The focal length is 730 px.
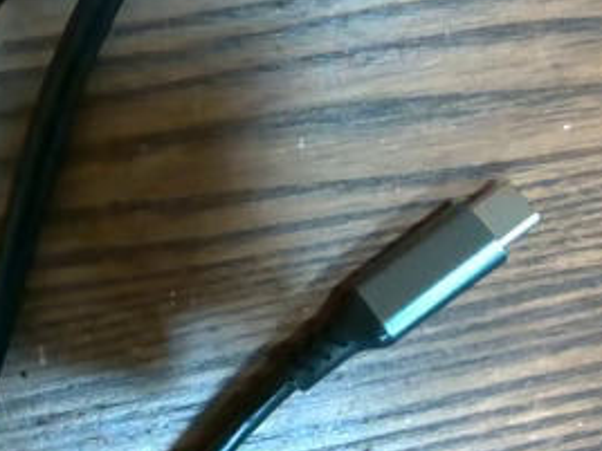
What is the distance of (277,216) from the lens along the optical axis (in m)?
0.107

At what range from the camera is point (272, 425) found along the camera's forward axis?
0.379 feet

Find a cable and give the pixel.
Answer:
(19, 223)

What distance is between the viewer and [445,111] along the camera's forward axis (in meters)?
0.108

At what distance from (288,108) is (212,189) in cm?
1.6

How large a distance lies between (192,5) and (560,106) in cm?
5.7

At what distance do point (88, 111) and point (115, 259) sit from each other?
0.021 m

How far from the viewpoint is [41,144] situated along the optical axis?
0.097 metres

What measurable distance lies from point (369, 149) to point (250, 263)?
0.024 meters

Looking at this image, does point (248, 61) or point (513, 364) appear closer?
point (248, 61)

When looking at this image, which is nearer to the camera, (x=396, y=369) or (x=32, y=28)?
(x=32, y=28)

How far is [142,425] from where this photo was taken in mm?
111

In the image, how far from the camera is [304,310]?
0.366 ft

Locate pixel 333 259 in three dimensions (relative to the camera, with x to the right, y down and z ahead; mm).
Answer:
(5, 5, 111)

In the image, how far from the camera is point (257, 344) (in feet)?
0.366

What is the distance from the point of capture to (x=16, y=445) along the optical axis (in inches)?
4.26

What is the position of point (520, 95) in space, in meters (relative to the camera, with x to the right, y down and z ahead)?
(0.032, -0.019, 0.110)
